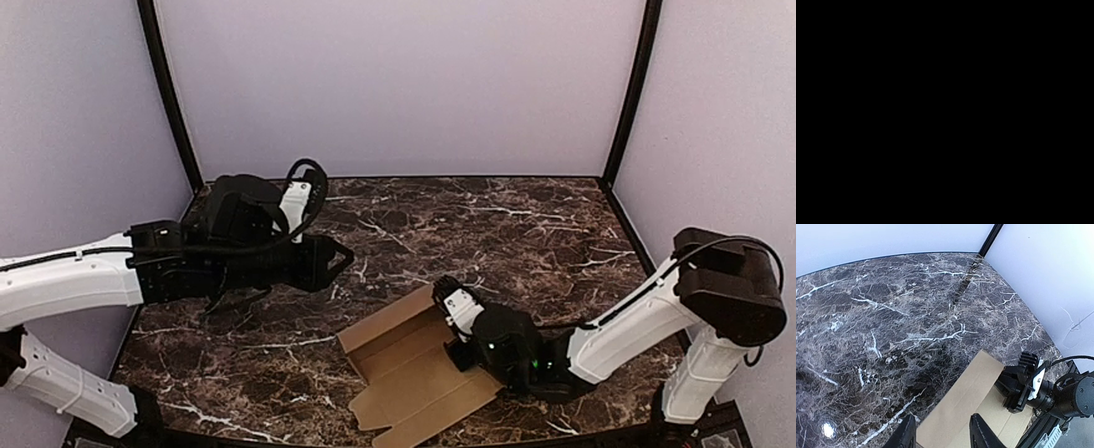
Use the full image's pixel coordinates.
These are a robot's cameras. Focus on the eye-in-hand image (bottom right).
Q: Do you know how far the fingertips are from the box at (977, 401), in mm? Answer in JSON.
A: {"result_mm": 138}
